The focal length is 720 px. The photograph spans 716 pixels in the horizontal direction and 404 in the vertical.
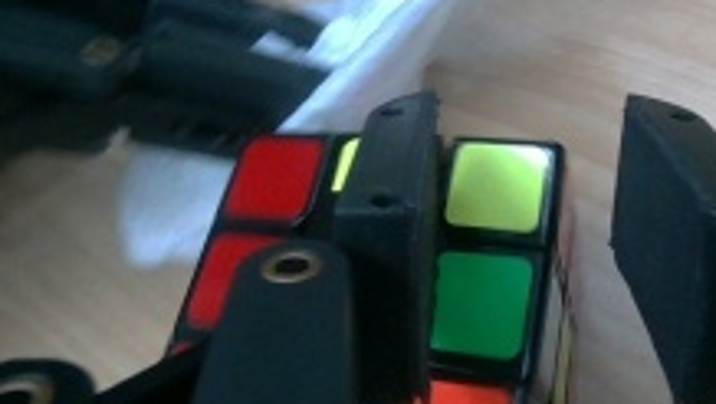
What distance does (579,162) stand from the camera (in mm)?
167

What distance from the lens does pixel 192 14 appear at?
0.459 feet

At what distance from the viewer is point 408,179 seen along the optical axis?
77mm

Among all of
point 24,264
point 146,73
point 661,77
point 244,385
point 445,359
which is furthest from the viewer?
point 24,264

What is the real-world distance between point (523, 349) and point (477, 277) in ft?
0.036

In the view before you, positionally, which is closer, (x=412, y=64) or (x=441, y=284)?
(x=441, y=284)

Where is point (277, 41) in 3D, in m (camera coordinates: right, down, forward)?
(-0.016, -0.032, 0.143)

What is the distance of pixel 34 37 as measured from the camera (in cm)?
11.6

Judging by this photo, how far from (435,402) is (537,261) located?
0.072ft

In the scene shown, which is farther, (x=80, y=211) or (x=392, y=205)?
(x=80, y=211)

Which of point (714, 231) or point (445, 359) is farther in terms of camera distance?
point (445, 359)

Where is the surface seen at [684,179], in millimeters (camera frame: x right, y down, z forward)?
(34, -2, 70)

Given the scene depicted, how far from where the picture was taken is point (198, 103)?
0.132 m

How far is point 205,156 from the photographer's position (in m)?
0.138

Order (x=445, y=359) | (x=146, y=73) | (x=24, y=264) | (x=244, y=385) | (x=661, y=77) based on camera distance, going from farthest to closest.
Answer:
(x=24, y=264) > (x=661, y=77) > (x=146, y=73) > (x=445, y=359) > (x=244, y=385)

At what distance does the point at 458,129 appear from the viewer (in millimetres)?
184

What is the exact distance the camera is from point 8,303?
207 mm

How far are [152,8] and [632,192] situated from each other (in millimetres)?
98

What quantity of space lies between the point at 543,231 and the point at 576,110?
0.091 m

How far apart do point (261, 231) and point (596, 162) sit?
9.7 centimetres

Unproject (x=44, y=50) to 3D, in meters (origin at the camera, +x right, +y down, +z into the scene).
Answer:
(-0.048, -0.024, 0.115)

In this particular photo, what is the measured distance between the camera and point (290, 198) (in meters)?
0.101

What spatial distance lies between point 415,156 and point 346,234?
14 millimetres
